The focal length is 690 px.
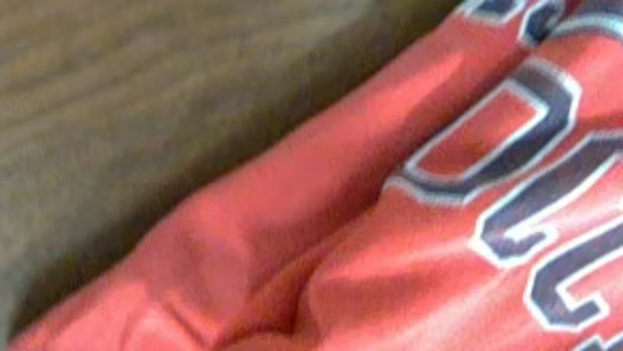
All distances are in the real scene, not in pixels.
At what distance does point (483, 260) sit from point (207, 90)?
0.272ft

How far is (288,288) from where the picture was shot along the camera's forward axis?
0.173 meters

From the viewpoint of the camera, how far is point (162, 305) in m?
0.172

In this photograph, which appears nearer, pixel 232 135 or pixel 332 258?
pixel 332 258

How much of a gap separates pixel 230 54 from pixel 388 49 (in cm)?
4.4

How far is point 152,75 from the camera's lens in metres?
0.179

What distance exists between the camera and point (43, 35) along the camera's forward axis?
16.9 centimetres

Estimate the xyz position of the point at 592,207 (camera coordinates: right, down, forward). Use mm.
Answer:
(67, 8, 172)

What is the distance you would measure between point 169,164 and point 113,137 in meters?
0.017

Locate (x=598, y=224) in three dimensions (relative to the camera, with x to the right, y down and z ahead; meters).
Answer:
(0.071, 0.012, 0.177)

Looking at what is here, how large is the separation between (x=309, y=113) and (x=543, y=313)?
0.269ft

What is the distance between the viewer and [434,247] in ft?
0.546

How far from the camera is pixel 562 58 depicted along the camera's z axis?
0.558 feet

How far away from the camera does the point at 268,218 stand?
0.586 feet

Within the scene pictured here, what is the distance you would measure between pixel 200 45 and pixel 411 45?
0.059 m

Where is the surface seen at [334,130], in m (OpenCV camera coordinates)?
(0.006, -0.012, 0.181)

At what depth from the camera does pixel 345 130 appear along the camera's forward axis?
181 mm

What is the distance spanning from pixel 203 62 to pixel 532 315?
0.361 ft

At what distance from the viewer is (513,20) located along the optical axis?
0.587 ft

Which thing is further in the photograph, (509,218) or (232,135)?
(232,135)
